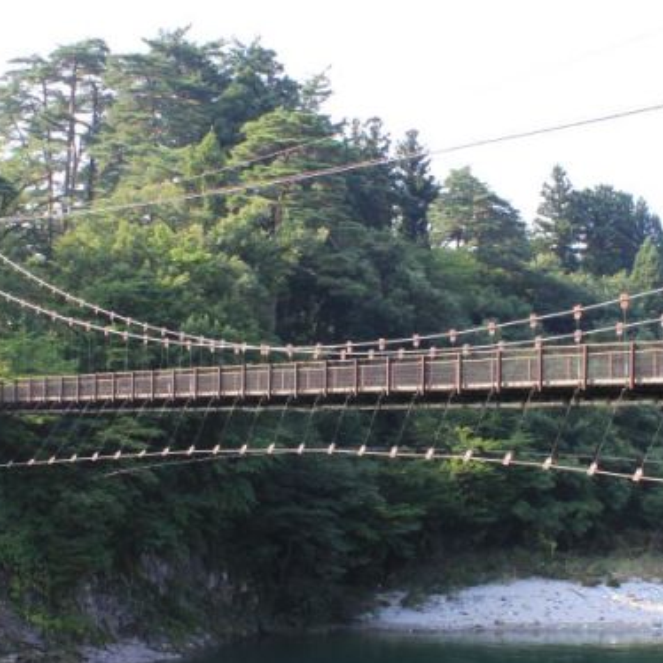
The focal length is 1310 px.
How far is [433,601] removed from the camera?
115 ft

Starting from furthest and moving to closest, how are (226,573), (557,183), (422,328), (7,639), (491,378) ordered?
(557,183) > (422,328) > (226,573) > (7,639) > (491,378)

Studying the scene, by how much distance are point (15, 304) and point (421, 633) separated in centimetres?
1317

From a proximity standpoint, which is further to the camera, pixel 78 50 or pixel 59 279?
pixel 78 50

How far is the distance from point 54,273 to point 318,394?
1493 cm

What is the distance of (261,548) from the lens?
3228cm

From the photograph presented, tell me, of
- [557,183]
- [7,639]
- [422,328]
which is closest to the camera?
[7,639]

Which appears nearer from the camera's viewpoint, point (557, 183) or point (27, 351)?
point (27, 351)

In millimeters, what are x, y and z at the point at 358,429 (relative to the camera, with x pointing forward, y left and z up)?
(36509, -772, -2759)

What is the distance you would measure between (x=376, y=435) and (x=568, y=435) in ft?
26.8

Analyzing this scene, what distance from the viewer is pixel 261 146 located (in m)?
43.4

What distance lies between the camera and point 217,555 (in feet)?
104

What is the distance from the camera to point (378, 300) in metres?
41.1

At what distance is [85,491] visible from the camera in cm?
2735

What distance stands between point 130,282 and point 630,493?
722 inches

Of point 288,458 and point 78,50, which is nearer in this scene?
point 288,458

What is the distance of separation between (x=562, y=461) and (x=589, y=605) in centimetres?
635

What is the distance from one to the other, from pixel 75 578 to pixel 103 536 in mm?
1045

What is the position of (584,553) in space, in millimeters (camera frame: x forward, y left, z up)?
(40120, -7866, -6926)

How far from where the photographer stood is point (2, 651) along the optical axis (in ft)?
82.3

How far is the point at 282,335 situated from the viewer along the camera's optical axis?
41546 millimetres

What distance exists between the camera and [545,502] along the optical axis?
127 ft

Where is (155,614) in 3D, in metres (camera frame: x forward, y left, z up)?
(28.98, 3.92, -6.29)
